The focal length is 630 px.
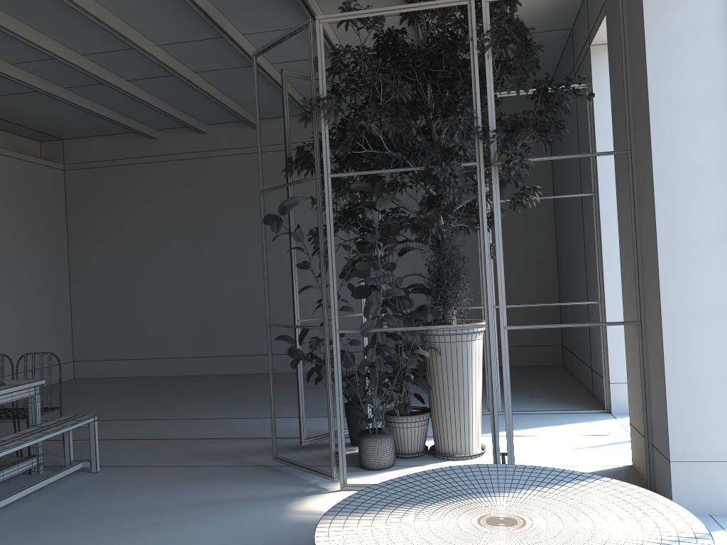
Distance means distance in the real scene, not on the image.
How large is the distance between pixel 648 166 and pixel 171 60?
584 centimetres

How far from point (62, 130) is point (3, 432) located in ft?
18.8

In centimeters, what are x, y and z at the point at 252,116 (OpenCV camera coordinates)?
(-183, -256, 1035)

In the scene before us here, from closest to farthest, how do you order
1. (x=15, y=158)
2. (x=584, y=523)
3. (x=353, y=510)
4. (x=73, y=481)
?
1. (x=584, y=523)
2. (x=353, y=510)
3. (x=73, y=481)
4. (x=15, y=158)

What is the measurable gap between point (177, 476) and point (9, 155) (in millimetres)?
7375

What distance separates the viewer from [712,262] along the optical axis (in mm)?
3717

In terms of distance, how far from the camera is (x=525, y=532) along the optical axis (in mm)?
2701

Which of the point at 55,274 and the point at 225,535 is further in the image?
the point at 55,274

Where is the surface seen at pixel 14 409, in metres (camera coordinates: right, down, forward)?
(-3.21, 1.27, 5.80)

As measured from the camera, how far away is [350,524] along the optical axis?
2896mm

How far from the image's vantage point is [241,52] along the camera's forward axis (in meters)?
7.25

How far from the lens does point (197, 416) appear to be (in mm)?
7399

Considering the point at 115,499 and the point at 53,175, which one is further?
the point at 53,175

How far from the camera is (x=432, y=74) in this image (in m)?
5.04

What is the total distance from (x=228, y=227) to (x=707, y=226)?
8340 millimetres

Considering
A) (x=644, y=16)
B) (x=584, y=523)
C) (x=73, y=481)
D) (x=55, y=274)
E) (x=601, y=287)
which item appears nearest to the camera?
(x=584, y=523)

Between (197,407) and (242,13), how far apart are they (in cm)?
469

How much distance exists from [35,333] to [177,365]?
2.34 metres

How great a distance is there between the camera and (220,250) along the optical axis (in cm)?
1085

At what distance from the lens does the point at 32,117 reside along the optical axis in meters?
9.89

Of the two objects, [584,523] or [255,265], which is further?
[255,265]

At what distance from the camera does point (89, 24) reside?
660cm

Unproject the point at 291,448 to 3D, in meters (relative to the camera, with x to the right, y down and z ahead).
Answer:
(-0.65, 1.60, 5.71)
